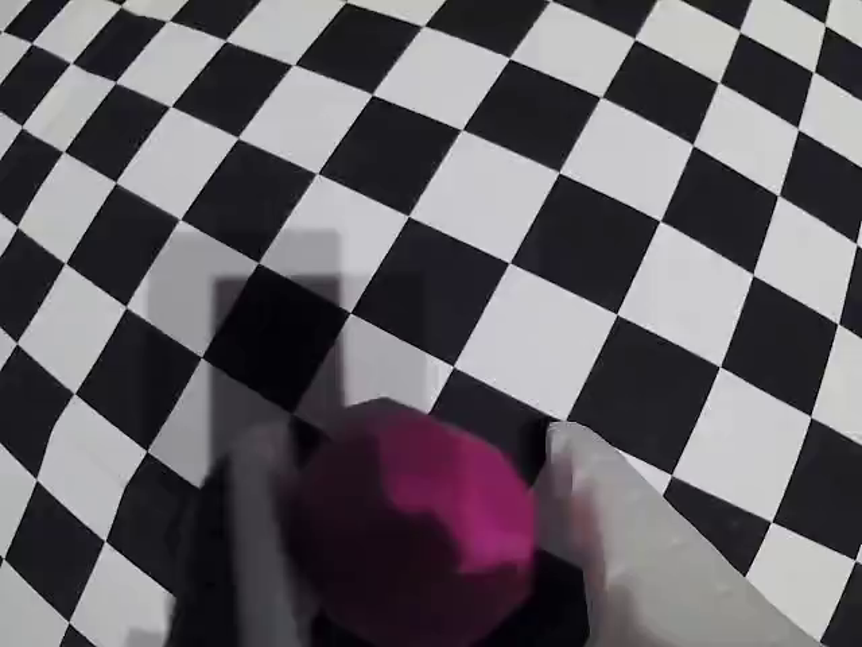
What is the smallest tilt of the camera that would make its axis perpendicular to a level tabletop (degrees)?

roughly 19 degrees

